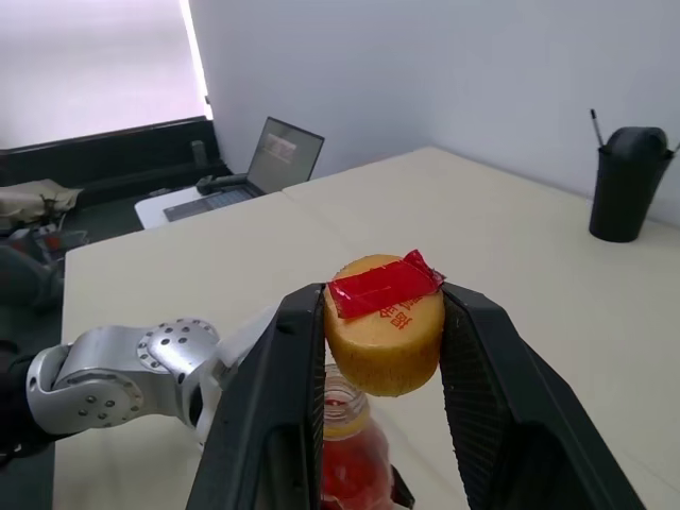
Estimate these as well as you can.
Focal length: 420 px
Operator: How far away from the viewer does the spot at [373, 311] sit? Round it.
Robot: The range from the camera to the spot at [373, 311] is 9 cm.
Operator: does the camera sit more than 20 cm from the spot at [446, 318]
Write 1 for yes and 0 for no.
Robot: 0
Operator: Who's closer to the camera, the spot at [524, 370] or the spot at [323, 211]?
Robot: Comparing the spot at [524, 370] and the spot at [323, 211], the smaller distance from the camera belongs to the spot at [524, 370].
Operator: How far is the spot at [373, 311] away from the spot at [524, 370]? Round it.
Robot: From the spot at [373, 311] to the spot at [524, 370] it is 3 cm.
